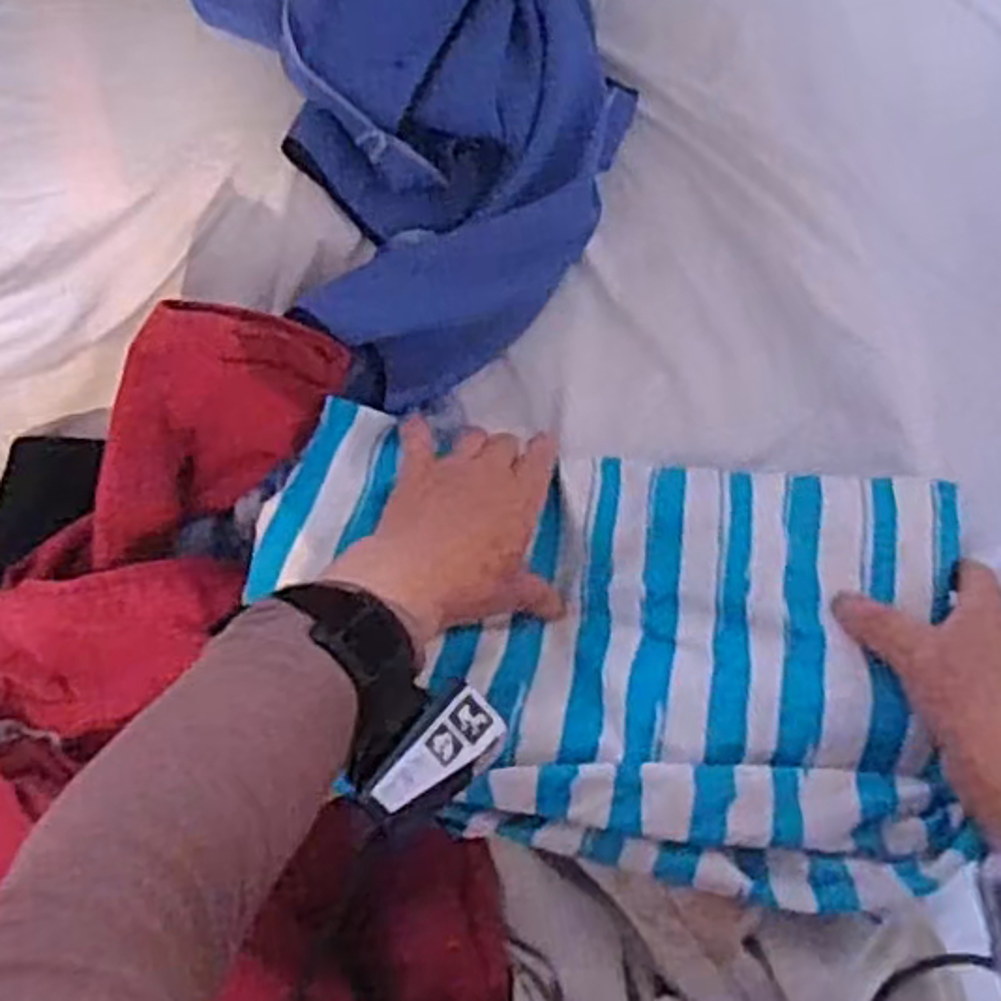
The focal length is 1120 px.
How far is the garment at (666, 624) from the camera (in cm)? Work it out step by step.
Edges: (256, 521), (945, 615)
Physical size ~ 34.8 cm
Size in pixels = sqrt((945 - 256)**2 + (615 - 521)**2) = 695 px
Distance = focal length * physical size / size in pixels = 1120 * 34.8 / 695 = 56.1 cm
